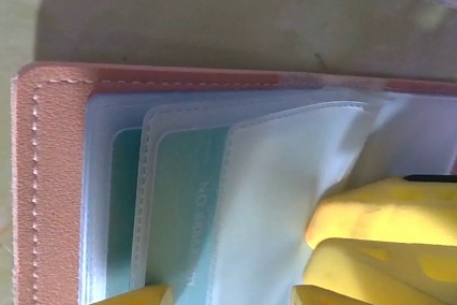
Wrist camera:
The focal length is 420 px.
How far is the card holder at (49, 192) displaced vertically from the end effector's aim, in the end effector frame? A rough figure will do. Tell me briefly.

1 inch up in the tool frame.

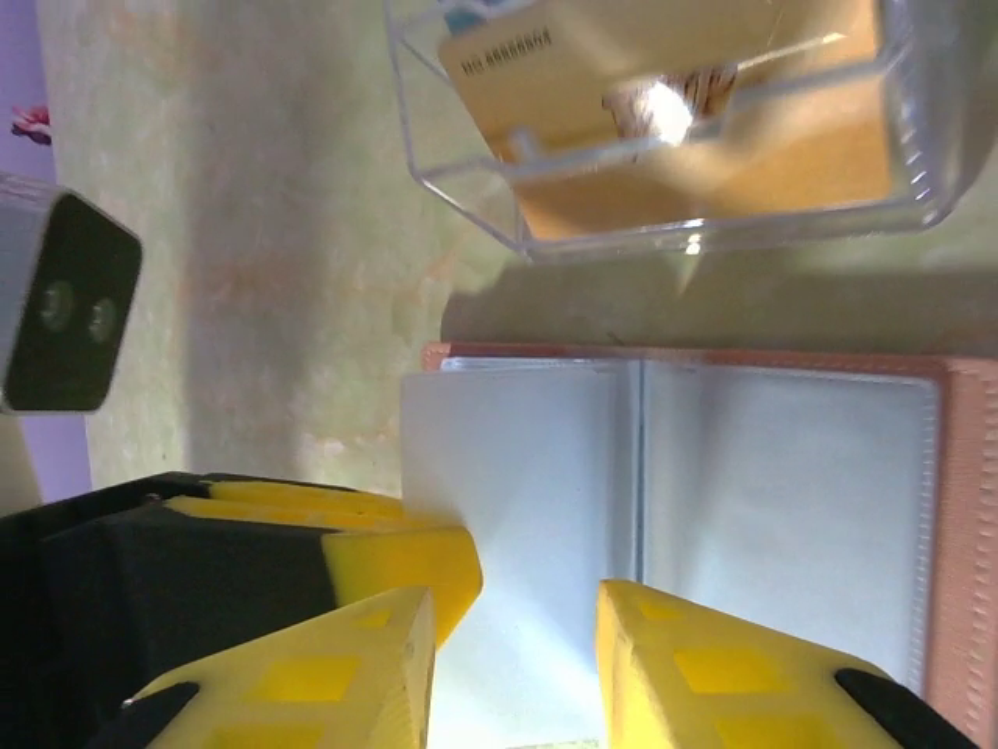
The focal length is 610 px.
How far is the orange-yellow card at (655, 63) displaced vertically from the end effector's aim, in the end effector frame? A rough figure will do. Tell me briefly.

3 inches up in the tool frame.

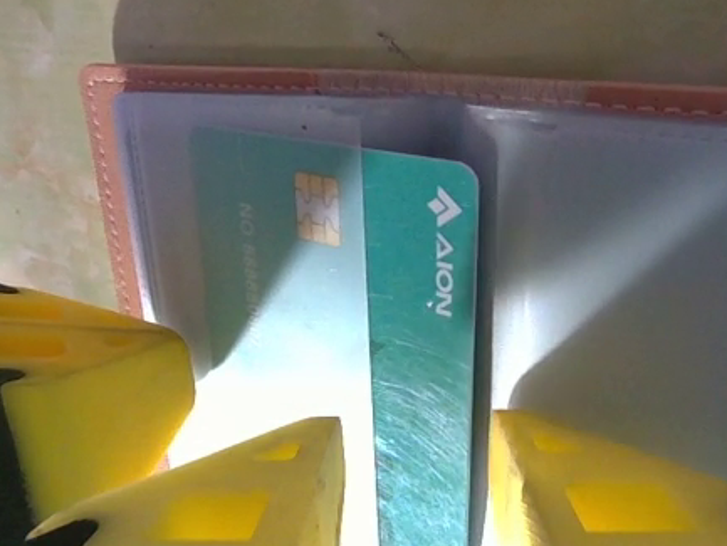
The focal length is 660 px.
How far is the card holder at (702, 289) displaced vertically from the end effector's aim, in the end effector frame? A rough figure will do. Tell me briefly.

1 inch up in the tool frame.

